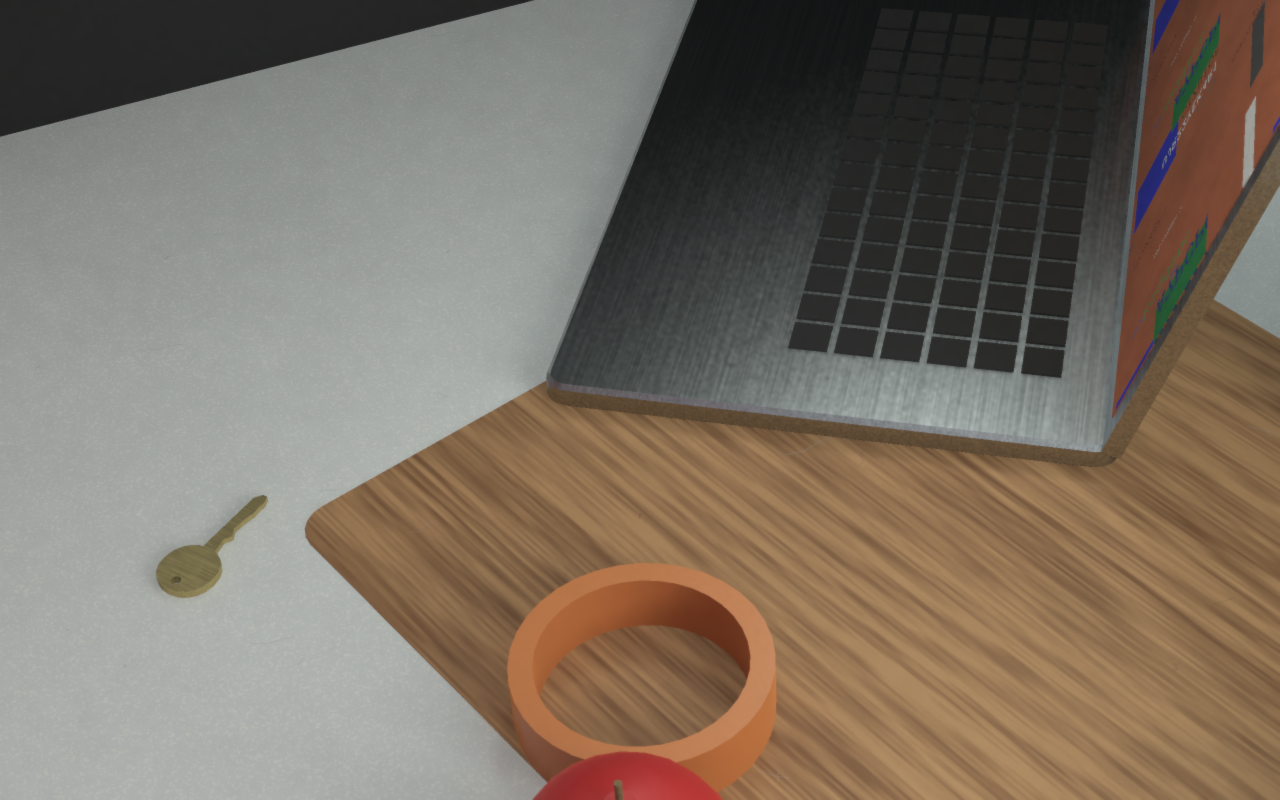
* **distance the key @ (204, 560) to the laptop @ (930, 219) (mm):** 347
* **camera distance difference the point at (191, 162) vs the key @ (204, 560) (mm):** 204
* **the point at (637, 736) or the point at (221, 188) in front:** point at (637, 736)
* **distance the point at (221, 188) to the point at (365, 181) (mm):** 68
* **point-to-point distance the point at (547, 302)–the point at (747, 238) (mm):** 92
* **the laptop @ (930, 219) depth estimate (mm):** 940
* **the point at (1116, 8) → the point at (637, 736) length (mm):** 499
